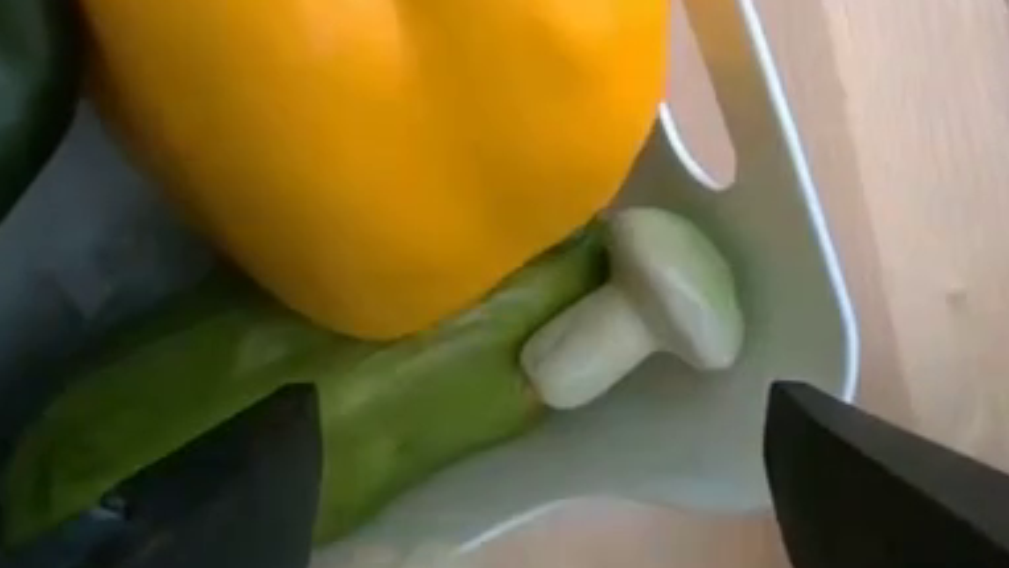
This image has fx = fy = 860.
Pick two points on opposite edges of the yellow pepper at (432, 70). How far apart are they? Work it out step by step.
Physical size ≈ 6.5 cm
Opposite edges: (96, 70), (664, 70)
Size in the image = 664 − 96 = 568 px
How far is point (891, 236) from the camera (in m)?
0.21
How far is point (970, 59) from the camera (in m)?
0.20
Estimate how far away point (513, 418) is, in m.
0.14
